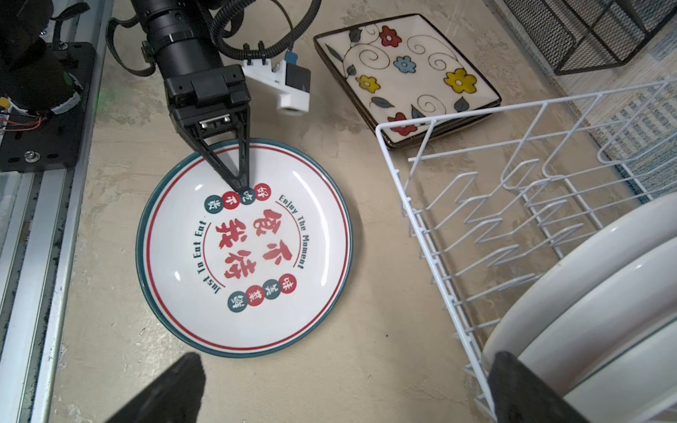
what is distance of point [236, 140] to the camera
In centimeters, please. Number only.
30.8
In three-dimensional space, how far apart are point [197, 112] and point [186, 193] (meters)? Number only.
0.089
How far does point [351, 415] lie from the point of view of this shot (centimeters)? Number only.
27.1
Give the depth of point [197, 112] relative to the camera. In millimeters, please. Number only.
272
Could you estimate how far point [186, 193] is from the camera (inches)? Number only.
12.6
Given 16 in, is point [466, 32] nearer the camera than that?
no
